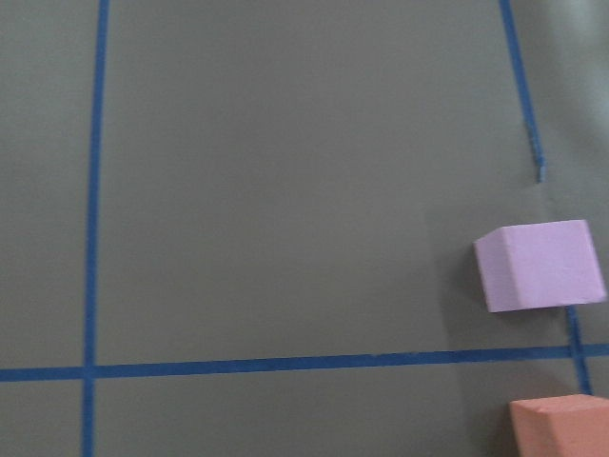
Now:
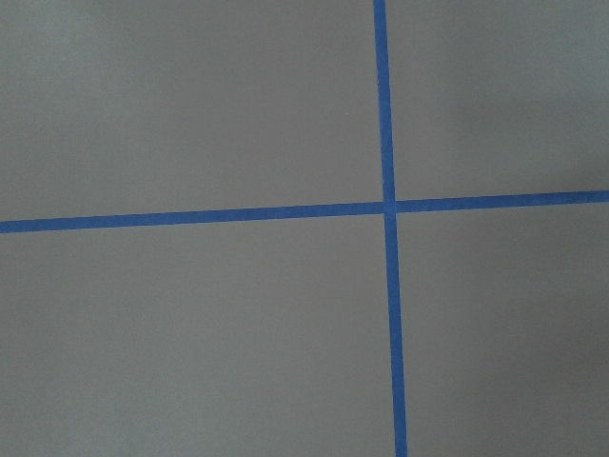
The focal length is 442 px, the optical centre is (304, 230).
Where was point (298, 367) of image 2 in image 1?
out of view
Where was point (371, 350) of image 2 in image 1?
out of view
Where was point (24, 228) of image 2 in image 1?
out of view
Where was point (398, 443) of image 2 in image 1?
out of view
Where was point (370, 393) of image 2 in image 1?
out of view
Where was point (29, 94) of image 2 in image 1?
out of view
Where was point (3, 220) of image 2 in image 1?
out of view
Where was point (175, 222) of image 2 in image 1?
out of view
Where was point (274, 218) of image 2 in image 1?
out of view
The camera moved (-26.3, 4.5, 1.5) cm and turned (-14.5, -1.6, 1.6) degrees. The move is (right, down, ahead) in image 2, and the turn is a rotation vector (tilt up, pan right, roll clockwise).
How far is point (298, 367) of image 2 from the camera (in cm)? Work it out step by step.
Same point in image 1: out of view, so can't triangulate
Estimated depth ≈ 37.4 cm
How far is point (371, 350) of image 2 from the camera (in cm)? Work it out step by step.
Same point in image 1: out of view, so can't triangulate
Estimated depth ≈ 37.1 cm
